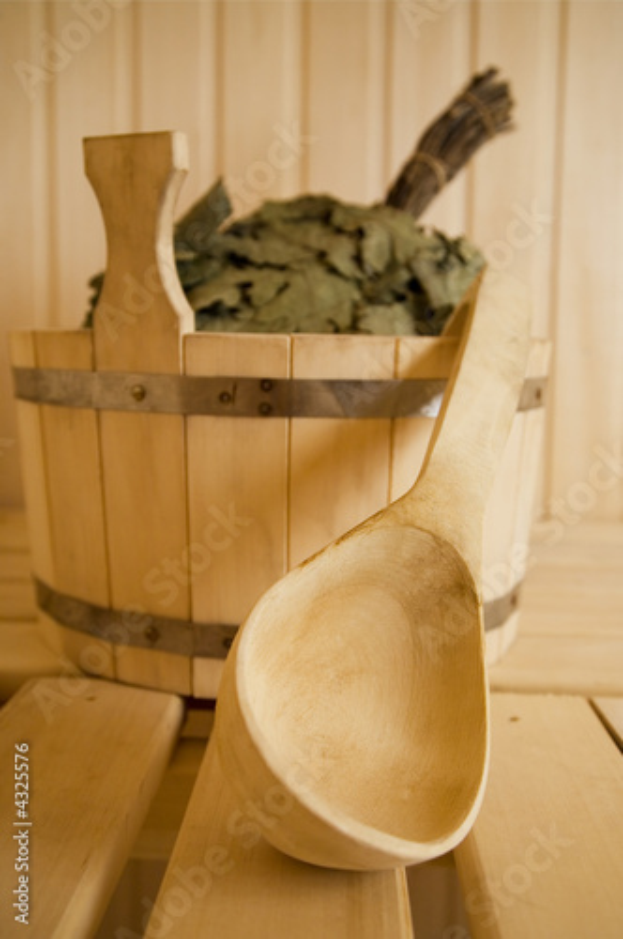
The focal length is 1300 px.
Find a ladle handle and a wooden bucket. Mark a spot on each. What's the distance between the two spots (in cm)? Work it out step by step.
Ladle handle: pixel (475, 415), depth ≈ 74.2 cm
Wooden bucket: pixel (220, 449), depth ≈ 77.9 cm
Offset in the image plane ≈ 14.9 cm
Depth offset = 77.9 - 74.2 = 3.7 cm
Total distance = √(offset in the image plane² + depth offset²) = √(14.9² + 3.7²) = 15.4 cm
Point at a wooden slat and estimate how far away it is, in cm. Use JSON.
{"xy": [141, 348], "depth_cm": 78.2}
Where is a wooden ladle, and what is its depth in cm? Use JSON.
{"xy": [383, 646], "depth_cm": 68.2}
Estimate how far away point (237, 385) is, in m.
0.768
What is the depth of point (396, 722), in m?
0.668
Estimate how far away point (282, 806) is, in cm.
58.7
